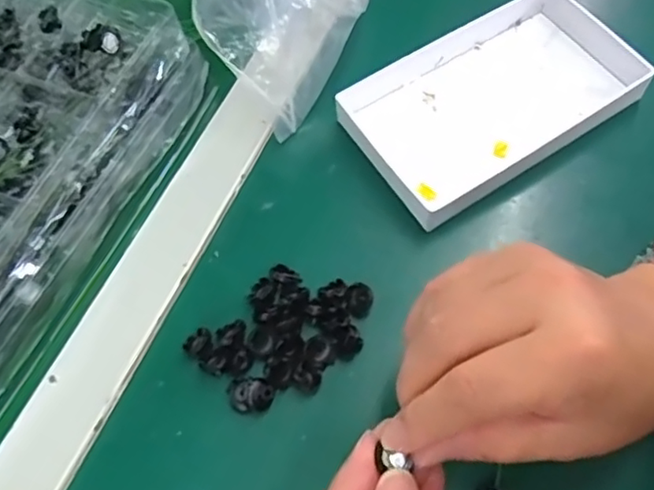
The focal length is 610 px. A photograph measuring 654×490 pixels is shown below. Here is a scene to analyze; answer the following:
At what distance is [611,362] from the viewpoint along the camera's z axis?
7.38 inches

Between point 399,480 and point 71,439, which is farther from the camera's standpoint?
point 71,439

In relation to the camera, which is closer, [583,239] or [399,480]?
[399,480]

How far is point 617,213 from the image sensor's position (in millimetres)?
344

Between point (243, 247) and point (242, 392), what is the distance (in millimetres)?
83

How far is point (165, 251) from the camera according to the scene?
35.6cm

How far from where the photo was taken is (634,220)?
34.1 cm

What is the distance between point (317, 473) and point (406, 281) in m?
0.11

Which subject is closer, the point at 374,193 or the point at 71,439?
the point at 71,439

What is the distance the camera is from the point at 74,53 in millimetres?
376

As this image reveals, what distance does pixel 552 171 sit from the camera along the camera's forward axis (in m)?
0.36

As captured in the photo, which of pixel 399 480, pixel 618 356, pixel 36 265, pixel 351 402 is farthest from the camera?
pixel 36 265

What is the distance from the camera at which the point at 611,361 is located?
0.19 meters

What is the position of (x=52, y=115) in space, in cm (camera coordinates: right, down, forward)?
(-16.4, -7.9, 37.4)

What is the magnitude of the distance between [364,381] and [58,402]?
0.15 m

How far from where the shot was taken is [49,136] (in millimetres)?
374

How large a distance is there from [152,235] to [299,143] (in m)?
0.10

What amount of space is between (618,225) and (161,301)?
0.26 m

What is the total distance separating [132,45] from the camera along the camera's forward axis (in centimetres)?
39.2

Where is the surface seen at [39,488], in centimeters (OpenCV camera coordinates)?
(-13.4, 11.3, 31.4)

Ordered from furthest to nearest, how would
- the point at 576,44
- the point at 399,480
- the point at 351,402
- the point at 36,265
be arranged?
the point at 576,44
the point at 36,265
the point at 351,402
the point at 399,480

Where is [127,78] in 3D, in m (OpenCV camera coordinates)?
(-0.123, -0.104, 0.378)

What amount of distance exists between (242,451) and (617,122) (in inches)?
11.60
